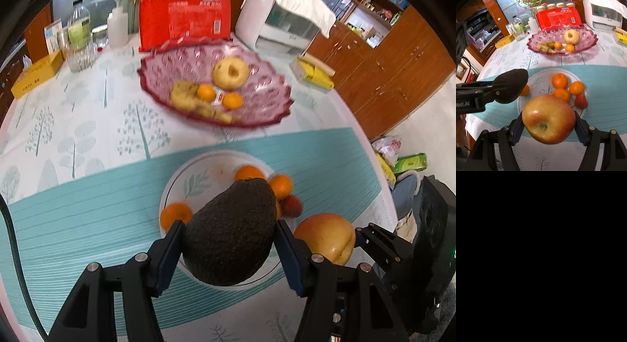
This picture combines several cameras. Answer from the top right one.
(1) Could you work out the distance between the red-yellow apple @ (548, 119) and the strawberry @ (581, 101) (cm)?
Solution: roughly 11.5 centimeters
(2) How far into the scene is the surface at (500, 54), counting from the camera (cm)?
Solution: roughly 49.6 centimeters
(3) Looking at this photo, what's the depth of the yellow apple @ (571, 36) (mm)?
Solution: roughly 268 millimeters
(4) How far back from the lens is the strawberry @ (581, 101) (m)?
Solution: roughly 0.157 meters
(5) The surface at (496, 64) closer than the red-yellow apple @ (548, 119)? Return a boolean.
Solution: false
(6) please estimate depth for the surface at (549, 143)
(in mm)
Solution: roughly 72 millimeters
